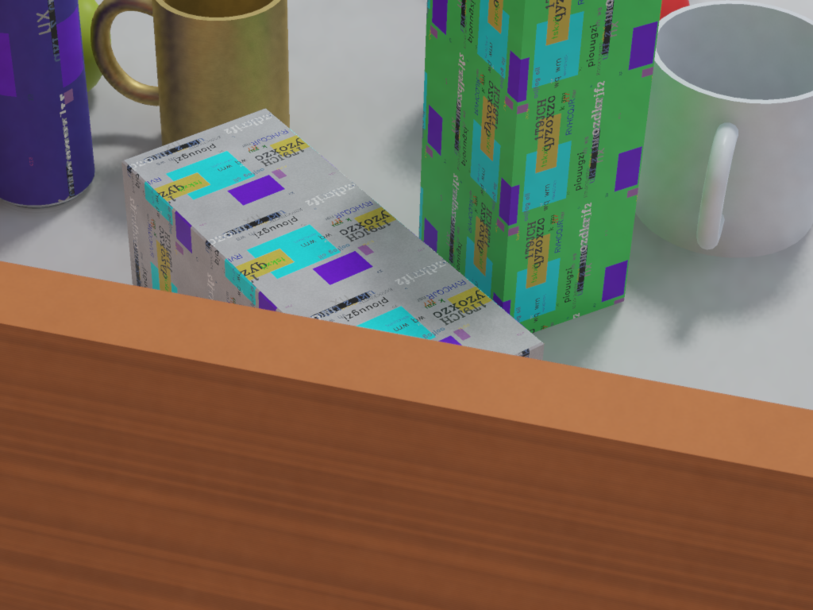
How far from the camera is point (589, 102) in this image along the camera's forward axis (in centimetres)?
77.8

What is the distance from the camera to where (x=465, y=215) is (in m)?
0.831

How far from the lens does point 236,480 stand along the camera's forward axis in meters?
0.412

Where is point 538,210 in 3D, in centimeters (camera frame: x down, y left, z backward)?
(-4.1, -5.7, -80.1)

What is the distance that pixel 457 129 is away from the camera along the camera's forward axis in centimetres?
81.3

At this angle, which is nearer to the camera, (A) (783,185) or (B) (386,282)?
(B) (386,282)

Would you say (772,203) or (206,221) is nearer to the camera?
(206,221)

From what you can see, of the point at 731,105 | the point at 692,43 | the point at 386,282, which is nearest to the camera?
the point at 386,282

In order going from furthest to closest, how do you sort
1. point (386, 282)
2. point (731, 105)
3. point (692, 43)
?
point (692, 43), point (731, 105), point (386, 282)

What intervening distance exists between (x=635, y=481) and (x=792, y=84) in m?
0.573

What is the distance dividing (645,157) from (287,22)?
18.5 centimetres

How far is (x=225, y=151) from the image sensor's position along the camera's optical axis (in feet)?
2.720

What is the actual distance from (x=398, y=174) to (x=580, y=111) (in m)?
0.180

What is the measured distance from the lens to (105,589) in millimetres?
448

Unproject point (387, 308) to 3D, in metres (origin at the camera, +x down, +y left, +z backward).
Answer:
(0.001, 0.008, -0.747)

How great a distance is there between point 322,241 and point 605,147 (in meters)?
0.128

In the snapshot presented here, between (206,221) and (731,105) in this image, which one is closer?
(206,221)

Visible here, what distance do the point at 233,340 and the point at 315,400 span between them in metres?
0.023

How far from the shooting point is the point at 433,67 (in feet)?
2.677

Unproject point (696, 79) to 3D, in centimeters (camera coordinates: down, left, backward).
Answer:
(-11.2, -14.4, -93.1)

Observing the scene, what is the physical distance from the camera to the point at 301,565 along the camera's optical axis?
424mm

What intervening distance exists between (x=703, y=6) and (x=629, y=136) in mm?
134

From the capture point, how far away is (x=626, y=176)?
0.816 metres
